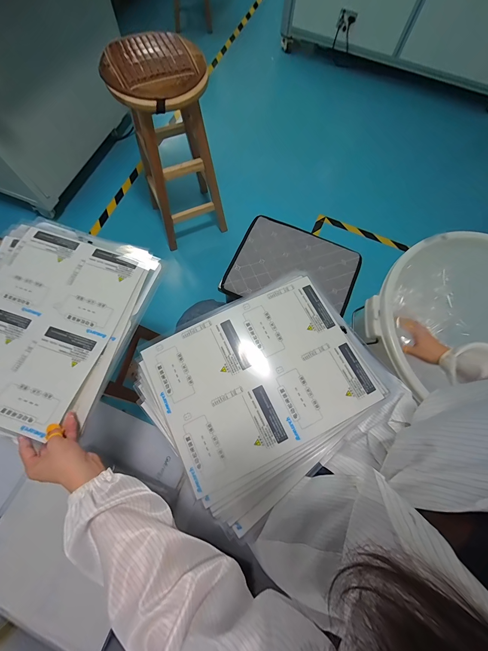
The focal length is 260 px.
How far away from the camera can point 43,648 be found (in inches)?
27.18

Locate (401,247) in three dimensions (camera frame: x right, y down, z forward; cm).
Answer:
(82.6, -41.0, 137.0)

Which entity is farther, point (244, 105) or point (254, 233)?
point (244, 105)

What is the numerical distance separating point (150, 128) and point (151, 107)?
9.9cm

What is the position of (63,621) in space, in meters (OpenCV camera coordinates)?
(-0.473, 0.774, 0.681)

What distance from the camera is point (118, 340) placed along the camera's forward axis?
51.0 centimetres

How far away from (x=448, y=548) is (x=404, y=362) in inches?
17.85

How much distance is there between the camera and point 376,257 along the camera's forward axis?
1.410 metres

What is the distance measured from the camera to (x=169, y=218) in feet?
3.658

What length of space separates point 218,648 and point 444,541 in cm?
21.1

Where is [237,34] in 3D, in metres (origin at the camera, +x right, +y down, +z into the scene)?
(-0.045, -2.087, 1.866)

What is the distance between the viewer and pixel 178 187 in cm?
136.7

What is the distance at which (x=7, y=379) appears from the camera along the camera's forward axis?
0.464 metres

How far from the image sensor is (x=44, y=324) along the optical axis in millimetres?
510

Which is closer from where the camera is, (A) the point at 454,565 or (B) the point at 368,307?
(A) the point at 454,565

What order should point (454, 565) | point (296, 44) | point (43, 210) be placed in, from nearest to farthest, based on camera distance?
point (454, 565)
point (43, 210)
point (296, 44)

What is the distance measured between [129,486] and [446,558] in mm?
379

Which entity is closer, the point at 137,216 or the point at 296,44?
the point at 137,216

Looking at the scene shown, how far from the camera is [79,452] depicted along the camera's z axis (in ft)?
1.281

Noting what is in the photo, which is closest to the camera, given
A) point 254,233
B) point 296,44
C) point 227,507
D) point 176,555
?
point 176,555

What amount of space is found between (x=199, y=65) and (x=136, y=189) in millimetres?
818

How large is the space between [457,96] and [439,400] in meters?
2.434

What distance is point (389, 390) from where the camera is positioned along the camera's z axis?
0.480m
